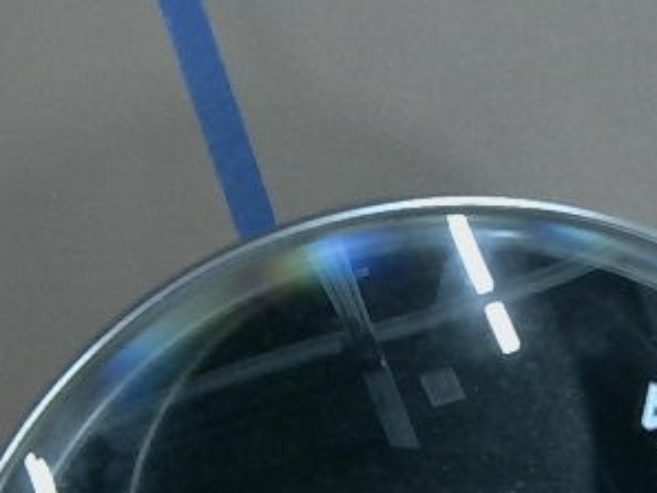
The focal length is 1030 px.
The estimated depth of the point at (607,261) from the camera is 20.3 centimeters.
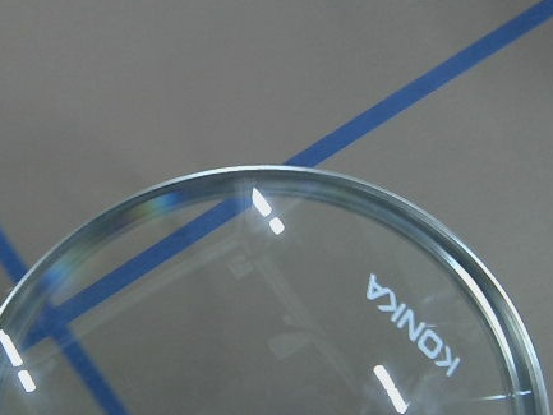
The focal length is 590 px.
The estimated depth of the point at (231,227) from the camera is 29.1 centimeters.
